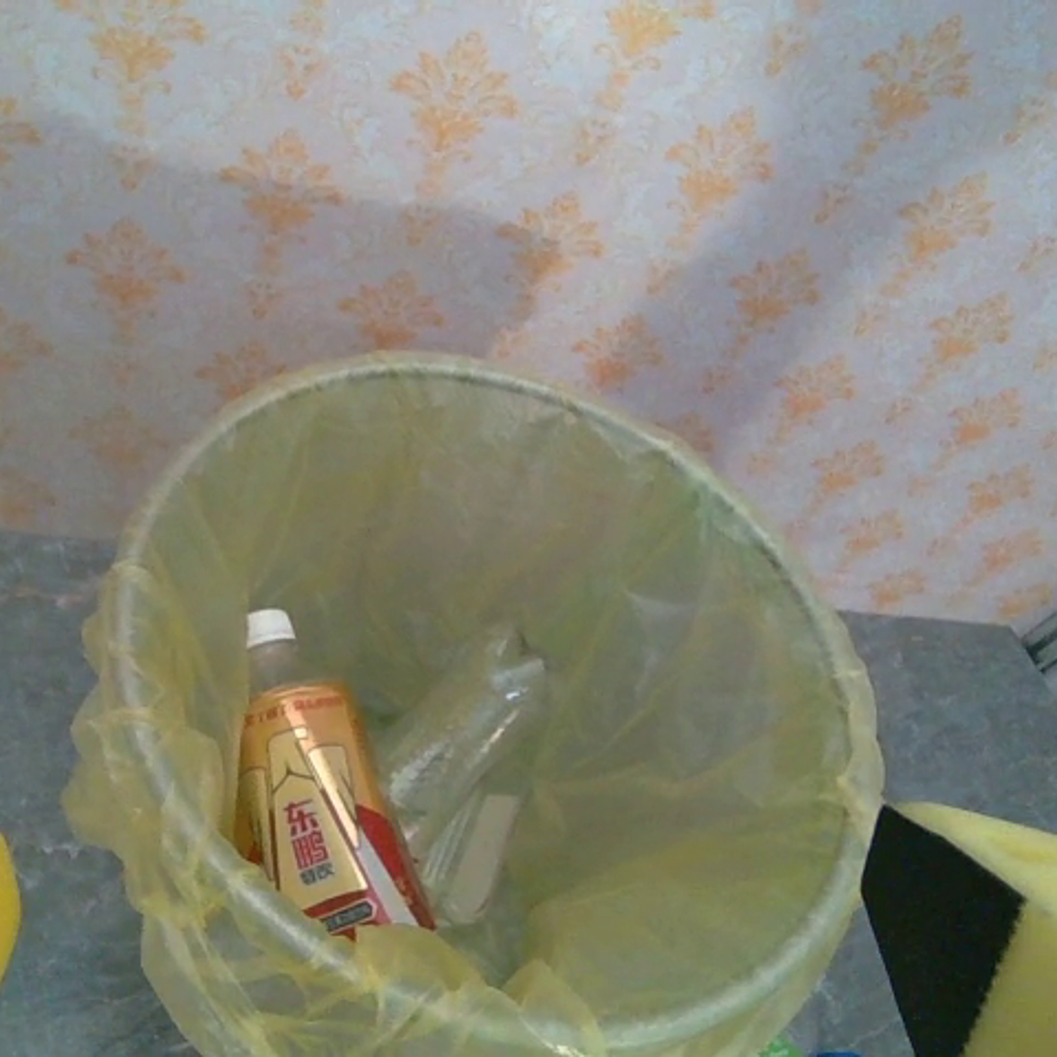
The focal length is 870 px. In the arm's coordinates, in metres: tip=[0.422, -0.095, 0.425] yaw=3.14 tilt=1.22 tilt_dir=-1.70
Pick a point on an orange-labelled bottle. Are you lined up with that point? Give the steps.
Orange-labelled bottle: pixel (309, 809)
Where the gripper would land if lowered vertically: below the picture
Gap right in the picture ≈ 0.024 m
Gap up in the picture ≈ 0.120 m
Picture right, in the arm's axes = (cos(yaw), sin(yaw)) = (cos(3.14), sin(3.14)) = (-1.000, 0.002)
Picture up, in the arm's axes = (-sin(yaw), cos(yaw)) = (-0.002, -1.000)
Move = gap right · picture right + gap up · picture up = 0.024 · (-1.000, 0.002) + 0.120 · (-0.002, -1.000) = (-0.024, -0.120) m
Target = tip + move = (0.422, -0.095) + (-0.024, -0.120) = (0.398, -0.215) m
Length of the move = √((-0.024)² + (-0.120)²) = 0.122 m
Lined up (within 0.02 m)? 0.122 ≥ 0.02, so no
